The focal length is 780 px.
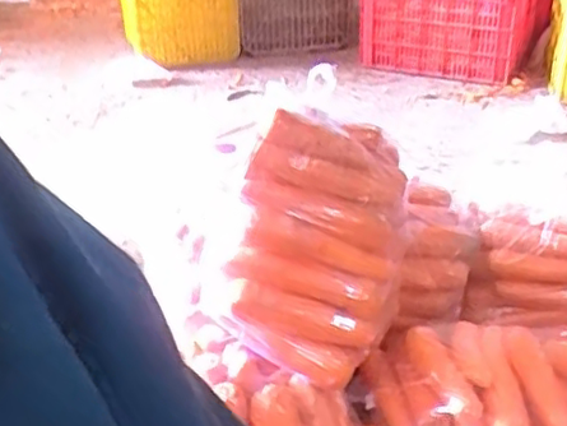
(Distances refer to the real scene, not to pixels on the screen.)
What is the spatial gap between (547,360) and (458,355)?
4.70 inches

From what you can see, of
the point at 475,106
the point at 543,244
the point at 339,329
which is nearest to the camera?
the point at 339,329

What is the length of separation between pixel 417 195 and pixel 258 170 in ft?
1.256

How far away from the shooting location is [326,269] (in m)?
1.015

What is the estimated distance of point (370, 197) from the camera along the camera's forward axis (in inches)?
39.73

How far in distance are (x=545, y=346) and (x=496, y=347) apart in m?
0.065

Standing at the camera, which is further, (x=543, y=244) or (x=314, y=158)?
(x=543, y=244)

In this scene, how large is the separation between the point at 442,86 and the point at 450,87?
0.050 m

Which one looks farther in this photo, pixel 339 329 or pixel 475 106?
pixel 475 106

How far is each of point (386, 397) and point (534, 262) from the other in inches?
13.10

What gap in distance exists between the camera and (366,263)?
1.012m

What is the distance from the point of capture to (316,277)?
101.1cm

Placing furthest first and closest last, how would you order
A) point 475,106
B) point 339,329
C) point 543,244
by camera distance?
point 475,106 > point 543,244 > point 339,329

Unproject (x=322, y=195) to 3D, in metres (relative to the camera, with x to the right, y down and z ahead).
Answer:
(0.052, -0.022, 1.018)

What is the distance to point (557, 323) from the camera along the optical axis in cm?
123.0

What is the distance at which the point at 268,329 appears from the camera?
1.038 metres

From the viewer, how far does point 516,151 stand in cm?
219.0

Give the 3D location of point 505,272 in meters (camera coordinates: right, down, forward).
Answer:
(0.350, 0.093, 1.227)

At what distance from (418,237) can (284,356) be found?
1.120 feet

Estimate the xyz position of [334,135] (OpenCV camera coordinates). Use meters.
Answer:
(0.069, -0.104, 1.048)

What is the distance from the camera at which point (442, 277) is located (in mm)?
1213

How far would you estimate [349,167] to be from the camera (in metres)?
1.030

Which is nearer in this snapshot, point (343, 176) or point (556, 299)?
point (343, 176)
